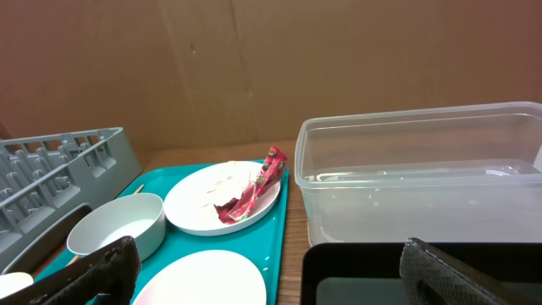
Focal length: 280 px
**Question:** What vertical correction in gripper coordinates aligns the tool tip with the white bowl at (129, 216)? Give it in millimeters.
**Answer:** 193 down

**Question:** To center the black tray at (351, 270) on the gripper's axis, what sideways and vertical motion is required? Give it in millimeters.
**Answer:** 85 right; 161 down

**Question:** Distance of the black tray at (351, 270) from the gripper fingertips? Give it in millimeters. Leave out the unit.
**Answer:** 228

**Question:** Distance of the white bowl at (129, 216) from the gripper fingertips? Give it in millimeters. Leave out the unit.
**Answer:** 393

